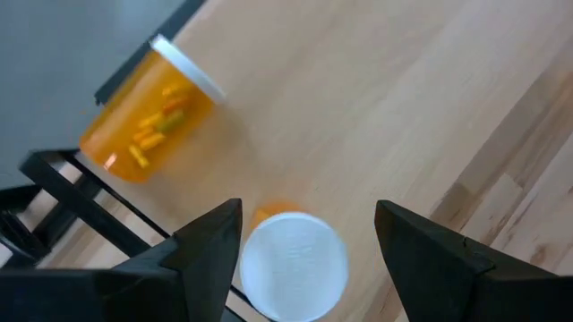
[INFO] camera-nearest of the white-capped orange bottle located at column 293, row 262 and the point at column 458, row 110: The white-capped orange bottle located at column 293, row 262.
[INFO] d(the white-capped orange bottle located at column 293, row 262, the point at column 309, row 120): 11 cm.
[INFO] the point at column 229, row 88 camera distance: 18 cm.
